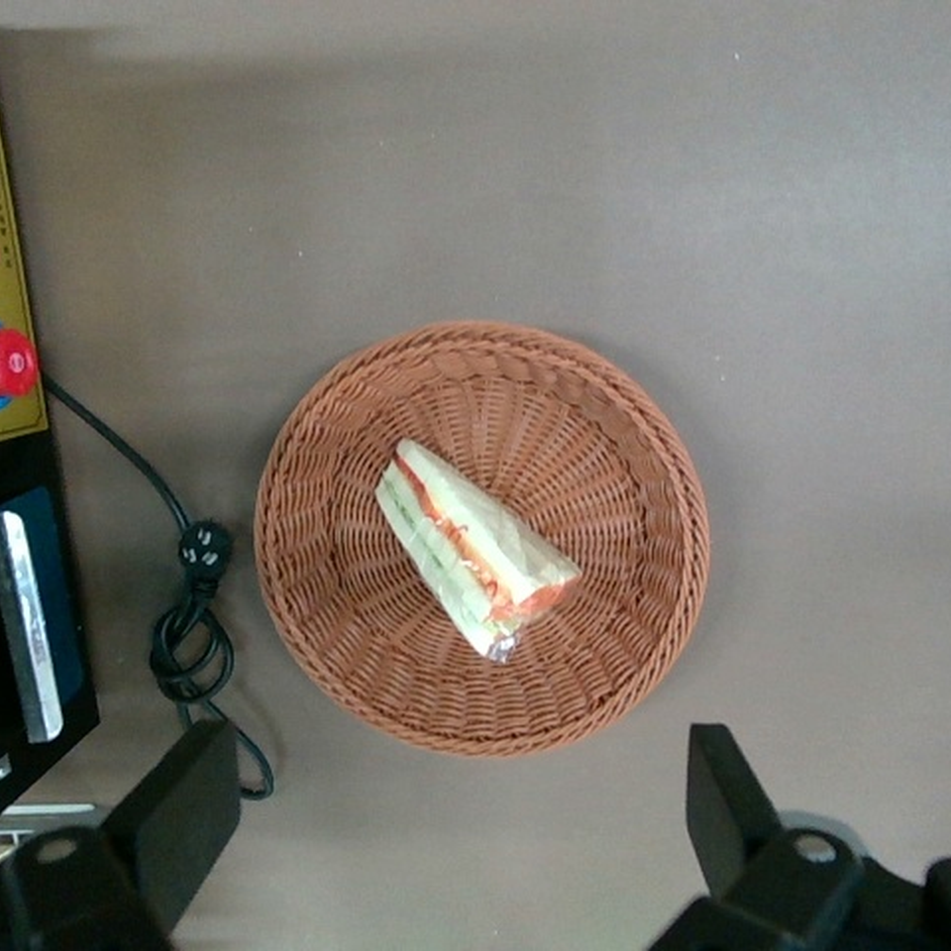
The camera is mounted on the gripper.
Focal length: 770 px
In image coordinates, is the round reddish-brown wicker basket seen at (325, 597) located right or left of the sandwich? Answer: left
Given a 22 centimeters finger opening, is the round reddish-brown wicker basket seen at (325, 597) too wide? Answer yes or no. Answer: Yes
